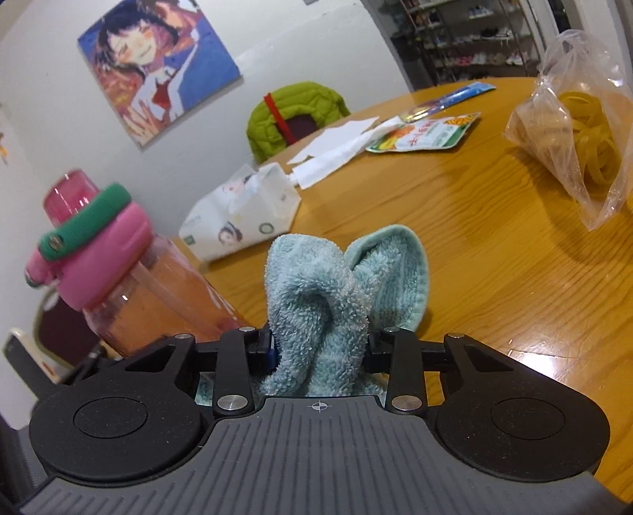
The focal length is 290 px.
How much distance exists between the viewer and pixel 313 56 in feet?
5.506

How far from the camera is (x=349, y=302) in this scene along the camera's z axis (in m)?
0.092

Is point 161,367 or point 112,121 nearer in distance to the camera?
point 161,367

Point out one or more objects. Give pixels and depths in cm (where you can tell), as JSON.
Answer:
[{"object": "bunched light-blue towel", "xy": [336, 301], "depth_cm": 9.1}, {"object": "bottle", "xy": [131, 285]}, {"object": "snack packet", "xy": [427, 133], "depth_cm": 42.1}, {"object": "green jacket", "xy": [291, 112], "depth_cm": 162.0}, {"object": "white tissue pack", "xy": [241, 214], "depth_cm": 39.8}]

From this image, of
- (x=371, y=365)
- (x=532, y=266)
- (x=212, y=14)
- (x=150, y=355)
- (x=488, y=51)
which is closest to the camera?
(x=150, y=355)

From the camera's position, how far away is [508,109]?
0.383m

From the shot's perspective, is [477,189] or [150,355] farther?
[477,189]

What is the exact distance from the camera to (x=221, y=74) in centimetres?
157.8

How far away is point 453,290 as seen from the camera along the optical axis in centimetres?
19.9

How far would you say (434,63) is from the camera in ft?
11.209

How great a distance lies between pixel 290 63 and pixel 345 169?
1.653 meters

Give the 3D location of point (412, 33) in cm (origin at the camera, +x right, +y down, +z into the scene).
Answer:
(128.4, -321.3, 327.5)

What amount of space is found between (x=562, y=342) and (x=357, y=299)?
13.7 centimetres

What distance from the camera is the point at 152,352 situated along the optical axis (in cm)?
7.3

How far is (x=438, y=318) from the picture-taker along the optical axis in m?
0.188

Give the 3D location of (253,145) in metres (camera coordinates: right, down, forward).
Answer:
(-0.447, -0.686, 1.745)

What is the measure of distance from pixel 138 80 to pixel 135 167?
620 millimetres
